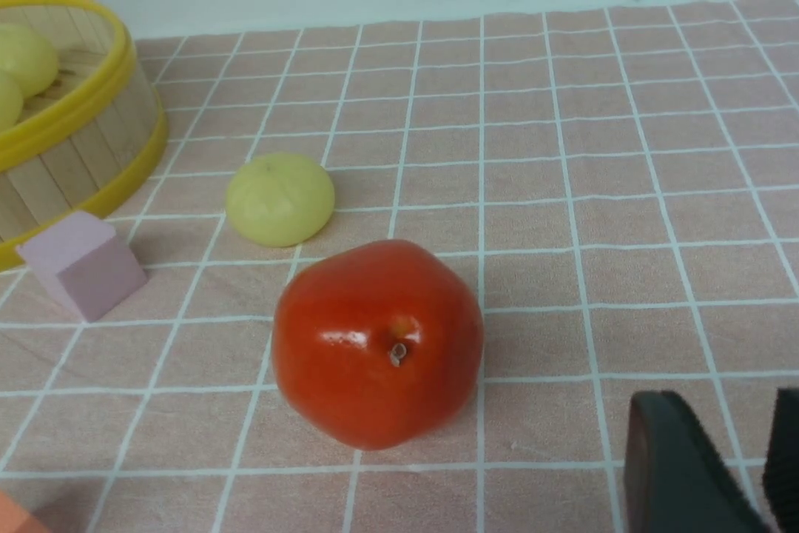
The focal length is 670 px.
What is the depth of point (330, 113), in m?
0.452
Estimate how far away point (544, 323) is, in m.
0.309
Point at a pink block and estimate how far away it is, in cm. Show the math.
Location: (80, 260)
Endpoints: (54, 224), (115, 305)
Size in pixels = sqrt((115 - 54)**2 + (305 - 224)**2) = 101 px
True size ~ 4.7 cm
Distance from the camera = focal length * true size / size in pixels = 670 * 4.7 / 101 = 31.2 cm
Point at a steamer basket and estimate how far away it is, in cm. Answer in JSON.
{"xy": [74, 160], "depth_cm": 36.1}
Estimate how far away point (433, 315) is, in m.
0.226
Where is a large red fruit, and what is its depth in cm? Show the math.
Location: (379, 319)
Endpoints: (278, 385), (477, 305)
Size in pixels = sqrt((477 - 278)**2 + (385 - 305)**2) = 214 px
True size ~ 7.7 cm
Distance from the camera = focal length * true size / size in pixels = 670 * 7.7 / 214 = 24.1 cm
